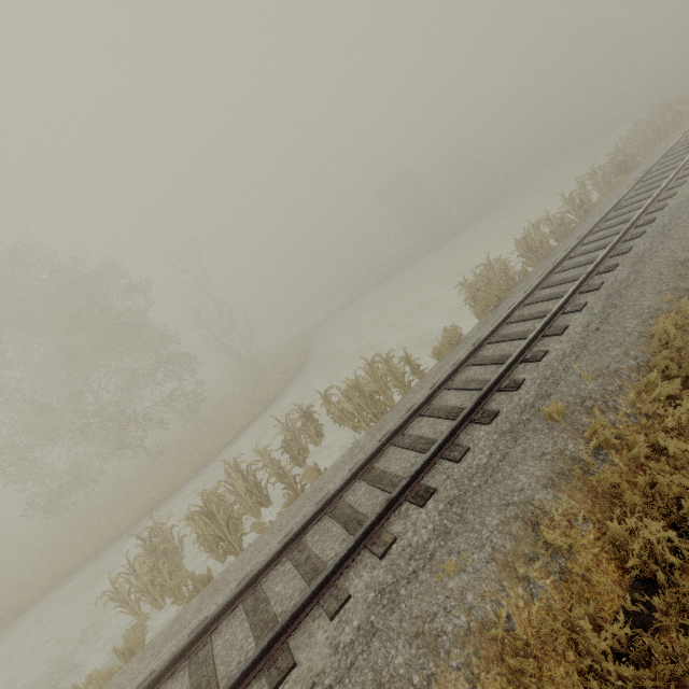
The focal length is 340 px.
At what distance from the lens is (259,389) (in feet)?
83.0

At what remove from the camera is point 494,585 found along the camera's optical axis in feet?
13.3

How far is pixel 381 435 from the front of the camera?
831 cm

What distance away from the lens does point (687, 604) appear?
299 centimetres

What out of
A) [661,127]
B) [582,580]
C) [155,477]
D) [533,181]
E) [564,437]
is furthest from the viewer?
[533,181]

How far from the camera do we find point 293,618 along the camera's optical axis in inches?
191

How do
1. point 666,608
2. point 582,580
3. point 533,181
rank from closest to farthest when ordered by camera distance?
point 666,608 → point 582,580 → point 533,181

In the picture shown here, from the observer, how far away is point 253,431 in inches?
739

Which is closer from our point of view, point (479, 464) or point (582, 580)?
point (582, 580)

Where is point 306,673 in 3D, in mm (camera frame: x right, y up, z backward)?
(-466, -4013, -4203)

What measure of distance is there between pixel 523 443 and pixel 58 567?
20397 mm

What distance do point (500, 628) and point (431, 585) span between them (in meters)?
0.94

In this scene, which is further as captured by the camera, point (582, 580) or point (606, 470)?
point (606, 470)

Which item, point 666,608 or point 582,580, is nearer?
point 666,608

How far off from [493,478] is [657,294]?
5.58 meters

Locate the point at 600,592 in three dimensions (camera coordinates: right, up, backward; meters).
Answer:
(2.81, -2.72, -3.78)

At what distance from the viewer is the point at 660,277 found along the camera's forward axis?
301 inches

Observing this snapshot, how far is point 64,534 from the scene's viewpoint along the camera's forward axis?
846 inches

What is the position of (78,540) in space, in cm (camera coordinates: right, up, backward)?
(-1294, -954, -1673)

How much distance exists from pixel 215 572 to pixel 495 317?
10741 mm

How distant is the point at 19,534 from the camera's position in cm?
3206

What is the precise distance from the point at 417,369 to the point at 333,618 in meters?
7.43
